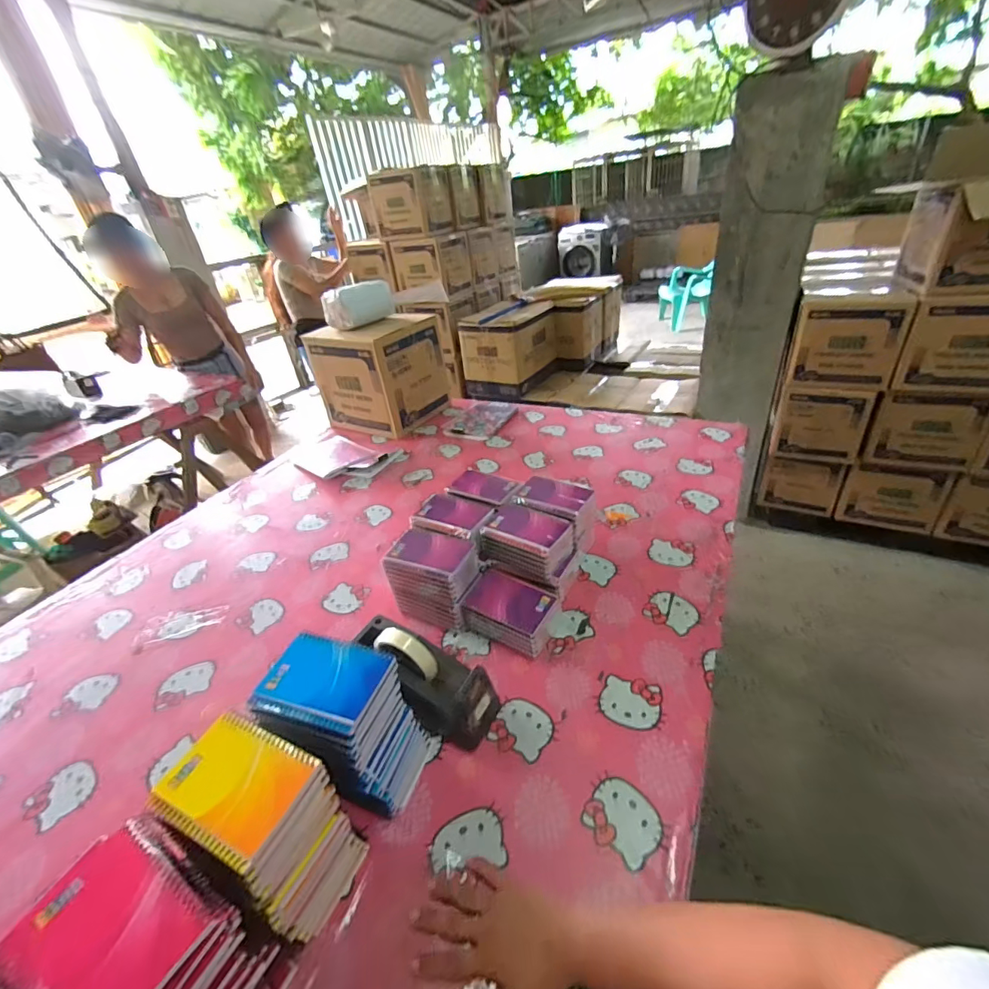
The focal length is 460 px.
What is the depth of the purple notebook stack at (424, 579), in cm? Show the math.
Edges: (383, 557), (472, 585)
Real span ~ 15.9 cm
Span in the image = sqrt((472 - 383)**2 + (585 - 557)**2) = 93 px
Depth = focal length * real span / span in the image = 460 * 15.9 / 93 = 78.6 cm
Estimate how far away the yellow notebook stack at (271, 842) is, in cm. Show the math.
Edges: (193, 744), (346, 894)
Real span ~ 21.5 cm
Span in the image = sqrt((346 - 193)**2 + (894 - 744)**2) = 214 px
Depth = focal length * real span / span in the image = 460 * 21.5 / 214 = 46.2 cm
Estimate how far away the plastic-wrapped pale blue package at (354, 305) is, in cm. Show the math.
Edges: (323, 313), (393, 296)
Real span ~ 21.8 cm
Span in the image = sqrt((393 - 323)**2 + (313 - 296)**2) = 72 px
Depth = focal length * real span / span in the image = 460 * 21.8 / 72 = 139.3 cm
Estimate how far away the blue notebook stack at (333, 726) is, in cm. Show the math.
Edges: (279, 657), (419, 778)
Real span ~ 21.9 cm
Span in the image = sqrt((419 - 279)**2 + (778 - 657)**2) = 185 px
Depth = focal length * real span / span in the image = 460 * 21.9 / 185 = 54.5 cm
